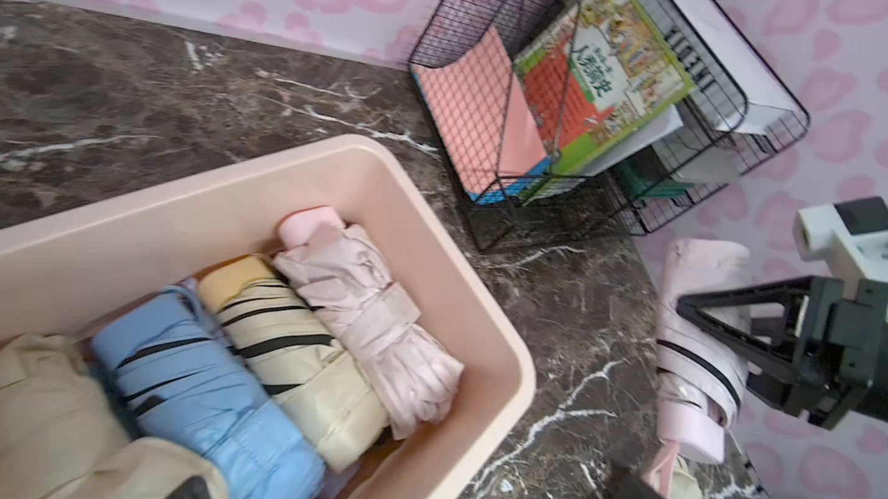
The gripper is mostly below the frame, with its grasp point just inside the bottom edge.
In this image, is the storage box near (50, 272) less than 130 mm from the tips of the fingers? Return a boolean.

False

